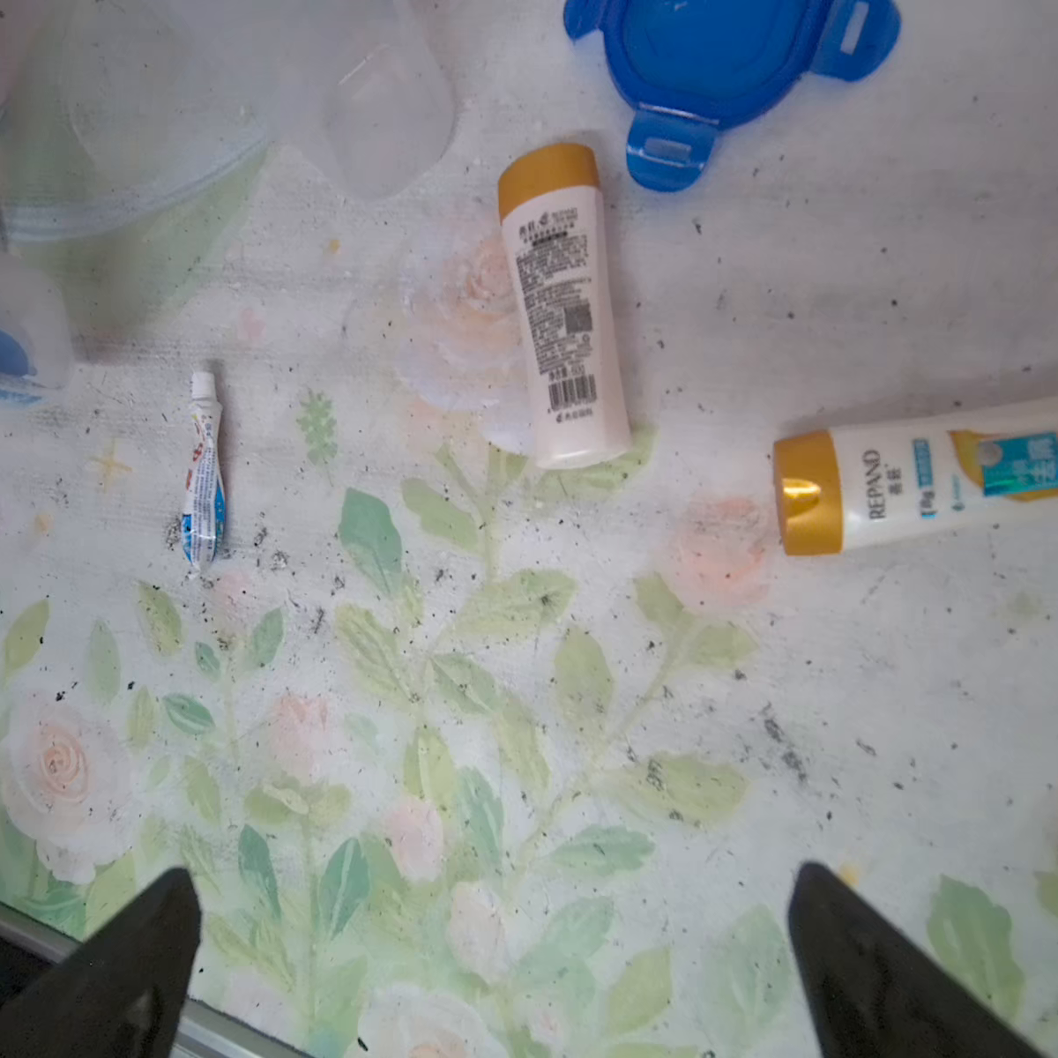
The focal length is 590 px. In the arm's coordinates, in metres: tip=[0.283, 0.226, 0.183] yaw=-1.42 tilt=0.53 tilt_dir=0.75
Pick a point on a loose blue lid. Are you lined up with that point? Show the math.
Loose blue lid: pixel (732, 53)
Where the gripper would land: (619, 662)
Offset right in the image ~ 0.043 m
Offset up in the image ~ 0.230 m
Image right, in the arm's axes = (cos(yaw), sin(yaw)) = (cos(-1.42), sin(-1.42)) = (0.150, -0.989)
Image up, in the arm's axes = (-sin(yaw), cos(yaw)) = (0.989, 0.150)
Move = offset right * image right + offset up * image up = 0.043 * (0.150, -0.989) + 0.230 * (0.989, 0.150) = (0.234, -0.008) m
New position = tip + move = (0.283, 0.226) + (0.234, -0.008) = (0.517, 0.218) m
Length of the move = sqrt(0.234**2 + (-0.008)**2) = 0.234 m
Lined up (within 0.02 m)? 0.234 >= 0.02, so no
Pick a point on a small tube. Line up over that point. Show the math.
Small tube: pixel (203, 466)
Where the gripper would land: (619, 662)
Offset right in the image ~ -0.209 m
Offset up in the image ~ 0.085 m
Image right, in the arm's axes = (cos(yaw), sin(yaw)) = (cos(-1.42), sin(-1.42)) = (0.150, -0.989)
Image up, in the arm's axes = (-sin(yaw), cos(yaw)) = (0.989, 0.150)
Move = offset right * image right + offset up * image up = -0.209 * (0.150, -0.989) + 0.085 * (0.989, 0.150) = (0.053, 0.219) m
New position = tip + move = (0.283, 0.226) + (0.053, 0.219) = (0.336, 0.445) m
Length of the move = sqrt(0.053**2 + 0.219**2) = 0.225 m
Already lined up (within 0.02 m)? 0.225 >= 0.02, so no
